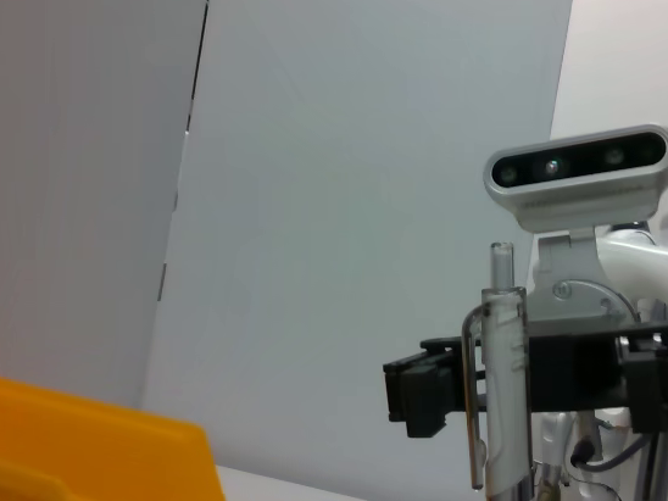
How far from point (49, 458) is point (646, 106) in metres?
2.196

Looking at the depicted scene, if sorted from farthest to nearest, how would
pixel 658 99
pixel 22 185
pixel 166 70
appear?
pixel 658 99 → pixel 166 70 → pixel 22 185

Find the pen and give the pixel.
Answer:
[504,400]

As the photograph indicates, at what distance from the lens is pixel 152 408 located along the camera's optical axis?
849mm

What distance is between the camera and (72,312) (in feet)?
2.249

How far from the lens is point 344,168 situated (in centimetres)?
80.5

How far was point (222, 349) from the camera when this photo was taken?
2.729 ft

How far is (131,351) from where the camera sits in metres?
0.810

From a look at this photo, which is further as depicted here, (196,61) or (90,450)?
(196,61)

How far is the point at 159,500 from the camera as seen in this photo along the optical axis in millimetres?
465

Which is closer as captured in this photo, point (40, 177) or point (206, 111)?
point (40, 177)

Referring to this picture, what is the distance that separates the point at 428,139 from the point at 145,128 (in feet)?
0.962

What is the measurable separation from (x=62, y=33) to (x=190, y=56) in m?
0.233

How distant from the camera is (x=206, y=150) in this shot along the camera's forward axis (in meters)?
0.840

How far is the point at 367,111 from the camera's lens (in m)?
0.801

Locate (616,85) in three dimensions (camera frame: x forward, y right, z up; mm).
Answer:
(2294, 864, 505)

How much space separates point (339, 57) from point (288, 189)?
15.4cm

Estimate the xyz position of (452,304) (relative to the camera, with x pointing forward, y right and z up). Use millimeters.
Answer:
(775, 124, -56)
